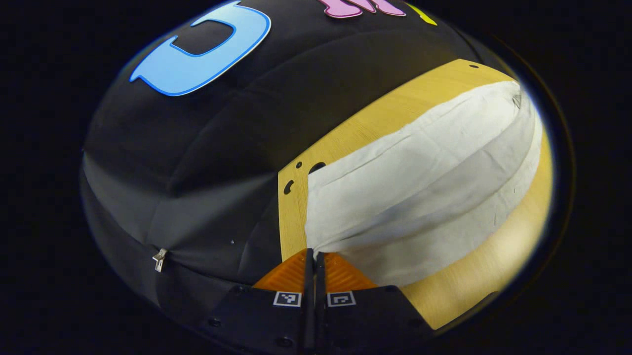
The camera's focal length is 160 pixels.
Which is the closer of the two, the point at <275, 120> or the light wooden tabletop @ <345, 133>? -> the point at <275, 120>
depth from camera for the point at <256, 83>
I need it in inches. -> 10.4 in
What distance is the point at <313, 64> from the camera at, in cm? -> 27.2 cm
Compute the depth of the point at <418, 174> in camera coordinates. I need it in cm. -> 20.5 cm
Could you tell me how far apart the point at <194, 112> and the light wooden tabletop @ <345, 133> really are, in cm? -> 40.2 cm
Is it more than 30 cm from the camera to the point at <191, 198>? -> yes
